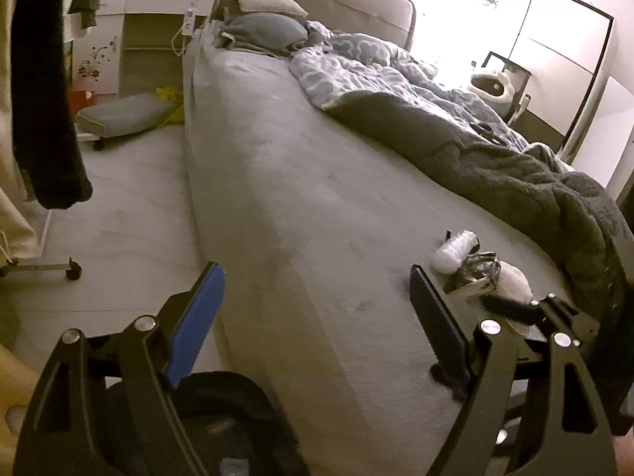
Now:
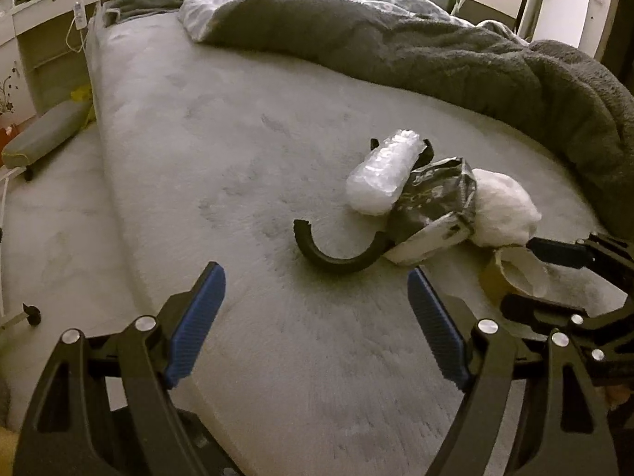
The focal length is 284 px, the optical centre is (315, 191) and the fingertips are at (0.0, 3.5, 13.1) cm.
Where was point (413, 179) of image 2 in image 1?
[467, 259]
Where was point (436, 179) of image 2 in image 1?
[480, 261]
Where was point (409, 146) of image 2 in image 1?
[470, 241]
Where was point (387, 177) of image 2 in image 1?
[458, 254]
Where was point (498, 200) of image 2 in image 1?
[510, 279]
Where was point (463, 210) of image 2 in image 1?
[493, 277]
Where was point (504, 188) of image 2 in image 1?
[515, 274]
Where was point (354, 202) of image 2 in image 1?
[436, 264]
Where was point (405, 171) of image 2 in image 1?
[466, 253]
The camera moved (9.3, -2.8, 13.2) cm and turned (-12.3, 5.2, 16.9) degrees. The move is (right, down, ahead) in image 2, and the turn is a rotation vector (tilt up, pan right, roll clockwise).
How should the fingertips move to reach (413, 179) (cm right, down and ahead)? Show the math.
In image 1: (467, 259)
Lens distortion: too large to triangulate
Depth by eye ≈ 17.2 cm
Right of the camera ≈ 6.2 cm
Down from the camera ≈ -0.8 cm
Offset = (right, down, depth) - fingertips = (6.2, -0.8, 17.2) - (0.0, 3.5, 13.1) = (6.2, -4.3, 4.1) cm
Would closing now pinch that exact spot? no
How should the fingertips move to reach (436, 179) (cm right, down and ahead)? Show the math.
In image 1: (480, 261)
Lens distortion: too large to triangulate
Depth by eye ≈ 15.8 cm
Right of the camera ≈ 7.2 cm
Down from the camera ≈ -0.7 cm
Offset = (right, down, depth) - fingertips = (7.2, -0.7, 15.8) - (0.0, 3.5, 13.1) = (7.2, -4.2, 2.7) cm
Would closing now pinch that exact spot? no
